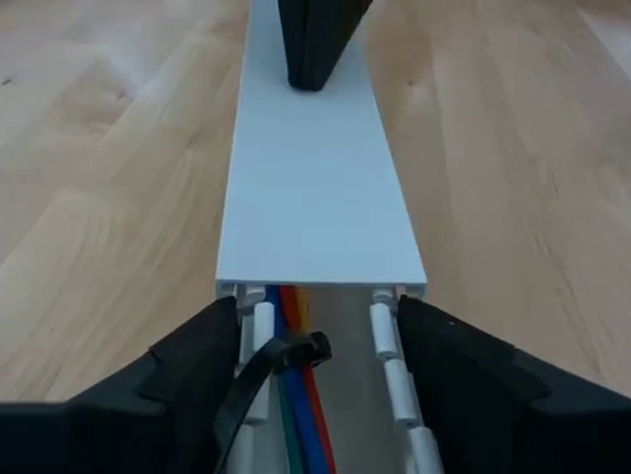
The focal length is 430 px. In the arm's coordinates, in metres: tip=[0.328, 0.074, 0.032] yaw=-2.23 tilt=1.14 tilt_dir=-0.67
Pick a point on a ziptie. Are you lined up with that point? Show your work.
Ziptie: at (280, 362)
Where the gripper would land if lowered vertically: (321, 315)
Offset right in the image ≈ -0.010 m
Offset up in the image ≈ -0.014 m
Image right, in the arm's axes = (cos(yaw), sin(yaw)) = (cos(-2.23), sin(-2.23)) = (-0.612, -0.790)
Image up, in the arm's axes = (-sin(yaw), cos(yaw)) = (0.790, -0.612)
Move = offset right · image right + offset up · image up = -0.010 · (-0.612, -0.790) + (-0.014) · (0.790, -0.612) = (-0.005, 0.016) m
Target = tip + move = (0.328, 0.074) + (-0.005, 0.016) = (0.323, 0.090) m
Distance to move = √((-0.005)² + 0.016²) = 0.017 m
Lined up (within 0.02 m)? 0.017 < 0.02, so yes
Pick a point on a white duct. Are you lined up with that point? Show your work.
White duct: at (320, 171)
Where the gripper would land if lowered vertically: (321, 315)
Offset right in the image ≈ 0.000 m
Offset up in the image ≈ 0.041 m
Image right, in the arm's axes = (cos(yaw), sin(yaw)) = (cos(-2.23), sin(-2.23)) = (-0.612, -0.790)
Image up, in the arm's axes = (-sin(yaw), cos(yaw)) = (0.790, -0.612)
Move = offset right · image right + offset up · image up = 0.000 · (-0.612, -0.790) + 0.041 · (0.790, -0.612) = (0.032, -0.025) m
Target = tip + move = (0.328, 0.074) + (0.032, -0.025) = (0.360, 0.049) m
Distance to move = √(0.032² + (-0.025)²) = 0.041 m
Lined up (within 0.02 m)? 0.041 ≥ 0.02, so no
